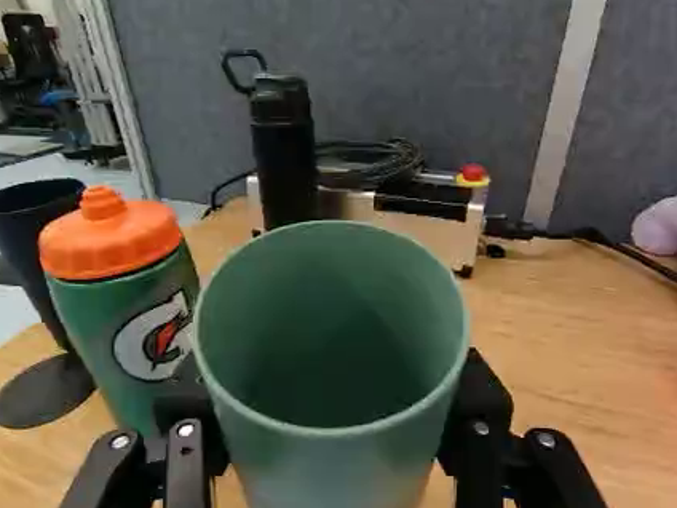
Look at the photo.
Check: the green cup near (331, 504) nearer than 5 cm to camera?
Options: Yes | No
No
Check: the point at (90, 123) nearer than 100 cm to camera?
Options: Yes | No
No
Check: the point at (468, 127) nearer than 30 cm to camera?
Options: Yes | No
No
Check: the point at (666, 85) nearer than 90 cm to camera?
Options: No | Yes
Yes
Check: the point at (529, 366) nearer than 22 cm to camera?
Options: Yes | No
No
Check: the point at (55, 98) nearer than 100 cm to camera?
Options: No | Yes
No
